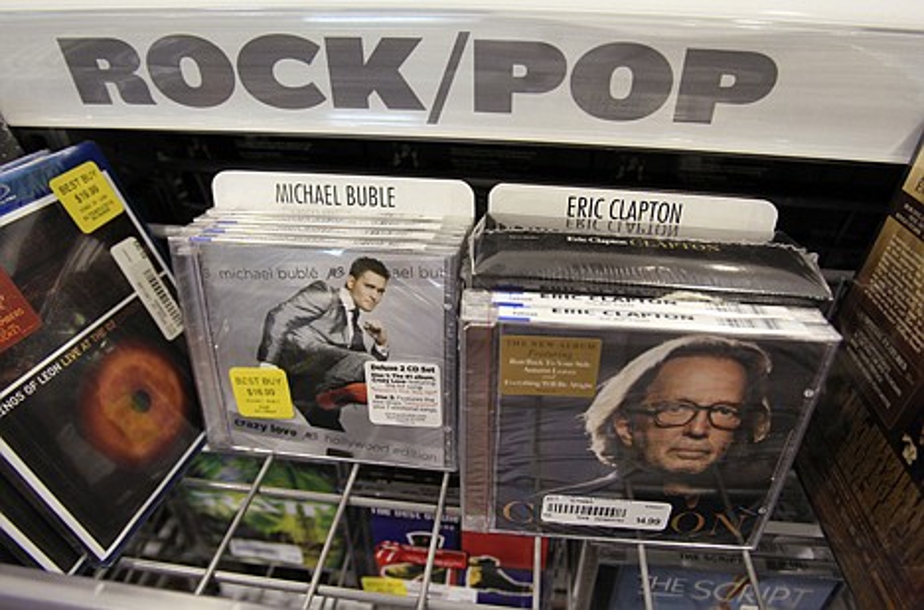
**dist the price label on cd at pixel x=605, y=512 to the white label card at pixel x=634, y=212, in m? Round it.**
Around 0.13 m.

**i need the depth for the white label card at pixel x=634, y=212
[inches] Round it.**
The white label card at pixel x=634, y=212 sits about 14 in away.

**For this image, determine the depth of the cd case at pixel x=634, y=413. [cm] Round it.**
It's roughly 35 cm from the lens.

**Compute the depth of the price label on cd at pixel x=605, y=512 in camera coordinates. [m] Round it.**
Depth: 0.37 m.

